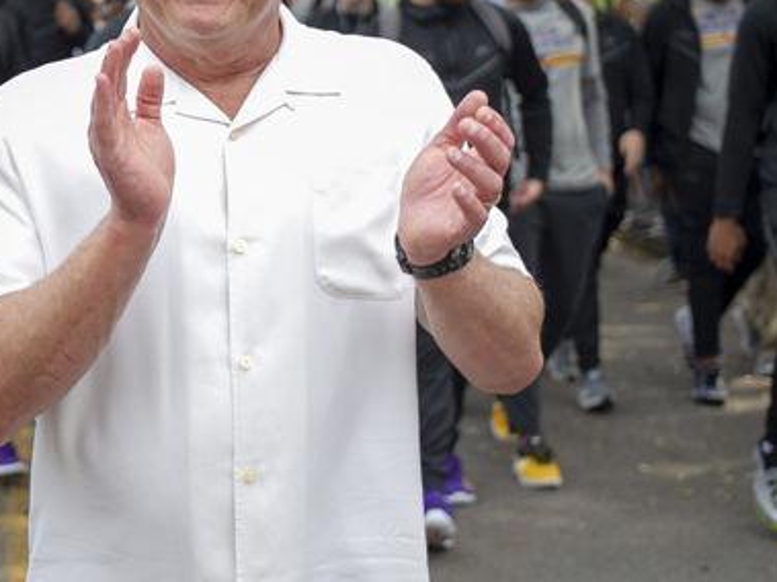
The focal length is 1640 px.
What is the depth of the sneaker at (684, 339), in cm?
831.2
